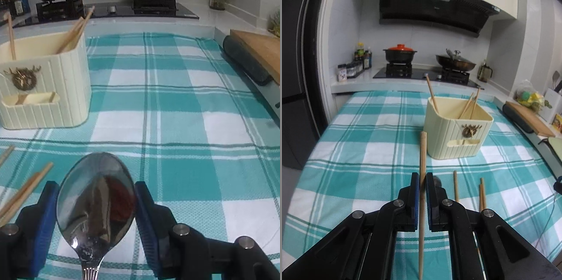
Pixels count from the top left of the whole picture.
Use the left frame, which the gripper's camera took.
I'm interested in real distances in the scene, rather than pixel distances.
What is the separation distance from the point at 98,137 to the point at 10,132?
0.493 ft

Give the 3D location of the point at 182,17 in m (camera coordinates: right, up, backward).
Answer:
(0.172, 0.434, -0.720)

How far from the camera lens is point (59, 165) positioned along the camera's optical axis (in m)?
0.28

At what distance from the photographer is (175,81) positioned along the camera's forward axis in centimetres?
45.7

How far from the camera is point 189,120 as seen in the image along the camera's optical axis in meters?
0.36

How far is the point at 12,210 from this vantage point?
0.715 feet

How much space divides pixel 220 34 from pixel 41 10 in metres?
0.74

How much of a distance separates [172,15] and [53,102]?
2.128ft

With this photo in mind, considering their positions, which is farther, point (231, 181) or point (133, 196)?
point (231, 181)

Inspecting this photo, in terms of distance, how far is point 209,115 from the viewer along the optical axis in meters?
0.37

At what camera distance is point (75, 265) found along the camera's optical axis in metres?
0.18

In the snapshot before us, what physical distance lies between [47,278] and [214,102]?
371 mm

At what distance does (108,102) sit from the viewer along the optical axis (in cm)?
39.5

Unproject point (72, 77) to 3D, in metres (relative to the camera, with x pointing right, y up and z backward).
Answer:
(-0.091, 0.085, -0.289)

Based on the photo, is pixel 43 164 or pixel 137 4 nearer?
pixel 43 164

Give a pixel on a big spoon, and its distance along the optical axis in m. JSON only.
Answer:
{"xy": [97, 203], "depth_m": 0.110}

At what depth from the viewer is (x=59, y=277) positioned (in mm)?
174

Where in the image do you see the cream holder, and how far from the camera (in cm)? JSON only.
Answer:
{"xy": [40, 89], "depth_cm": 28.8}

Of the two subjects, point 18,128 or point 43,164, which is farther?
point 18,128
